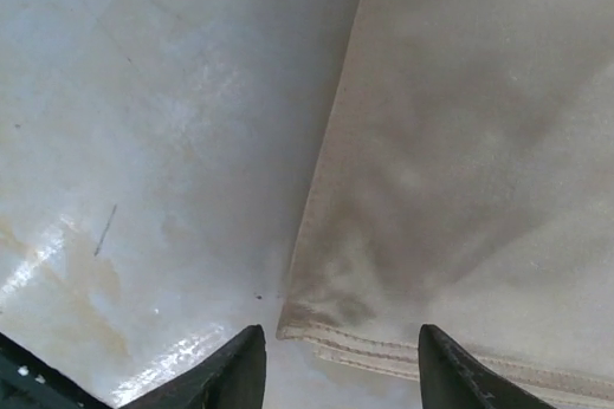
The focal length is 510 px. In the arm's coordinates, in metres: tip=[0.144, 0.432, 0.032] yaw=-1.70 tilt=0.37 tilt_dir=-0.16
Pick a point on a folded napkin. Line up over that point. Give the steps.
Folded napkin: pixel (587, 186)
Spot straight below the gripper: (342, 300)
Gap right in the image ~ 0.068 m
Gap up in the image ~ 0.040 m
Image right, in the arm's axes = (cos(yaw), sin(yaw)) = (cos(-1.70), sin(-1.70)) = (-0.129, -0.992)
Image up, in the arm's axes = (-sin(yaw), cos(yaw)) = (0.992, -0.129)
Move = gap right * image right + gap up * image up = 0.068 * (-0.129, -0.992) + 0.040 * (0.992, -0.129) = (0.031, -0.073) m
New position = tip + move = (0.144, 0.432) + (0.031, -0.073) = (0.175, 0.359) m
Length of the move = sqrt(0.031**2 + (-0.073)**2) = 0.079 m
Lined up before the move (within 0.02 m)? 0.079 >= 0.02, so no
